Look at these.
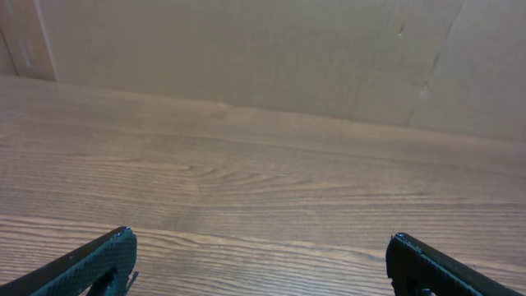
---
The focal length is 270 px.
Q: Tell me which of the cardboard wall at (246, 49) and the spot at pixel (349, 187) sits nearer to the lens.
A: The spot at pixel (349, 187).
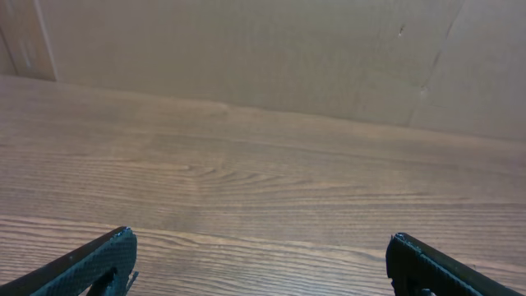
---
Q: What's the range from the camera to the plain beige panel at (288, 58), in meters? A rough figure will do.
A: Roughly 0.56 meters.
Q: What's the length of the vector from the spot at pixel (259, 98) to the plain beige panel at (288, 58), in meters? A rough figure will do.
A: Roughly 0.11 meters.
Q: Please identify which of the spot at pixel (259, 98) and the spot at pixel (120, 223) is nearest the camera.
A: The spot at pixel (120, 223).
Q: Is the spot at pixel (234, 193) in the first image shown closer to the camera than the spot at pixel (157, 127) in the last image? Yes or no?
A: Yes.
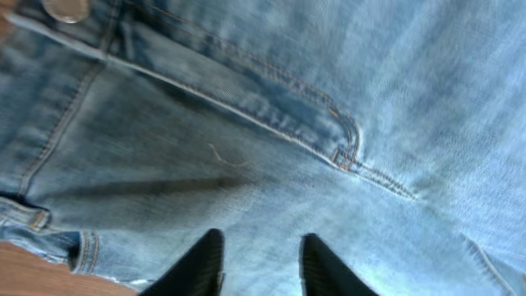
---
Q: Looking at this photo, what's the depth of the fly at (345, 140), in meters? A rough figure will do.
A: Roughly 0.17 meters.
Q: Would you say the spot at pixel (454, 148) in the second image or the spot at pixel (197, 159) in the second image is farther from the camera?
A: The spot at pixel (454, 148) in the second image.
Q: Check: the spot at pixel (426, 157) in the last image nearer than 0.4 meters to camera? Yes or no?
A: Yes.
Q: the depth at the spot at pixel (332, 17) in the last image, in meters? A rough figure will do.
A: Roughly 0.14 meters.
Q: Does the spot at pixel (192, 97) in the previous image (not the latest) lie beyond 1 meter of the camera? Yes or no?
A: No.
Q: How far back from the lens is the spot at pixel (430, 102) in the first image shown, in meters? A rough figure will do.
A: Roughly 0.61 meters.
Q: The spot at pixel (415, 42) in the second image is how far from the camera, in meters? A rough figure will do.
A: Roughly 0.55 meters.
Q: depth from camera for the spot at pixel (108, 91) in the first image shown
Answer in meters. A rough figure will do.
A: Roughly 0.57 meters.
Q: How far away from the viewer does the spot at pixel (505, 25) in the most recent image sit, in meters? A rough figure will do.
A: Roughly 0.15 meters.
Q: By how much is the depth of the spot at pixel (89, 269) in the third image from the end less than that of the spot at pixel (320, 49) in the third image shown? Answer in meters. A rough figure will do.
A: 0.08 meters.
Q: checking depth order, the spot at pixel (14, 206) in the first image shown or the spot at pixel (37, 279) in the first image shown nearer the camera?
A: The spot at pixel (37, 279) in the first image shown.
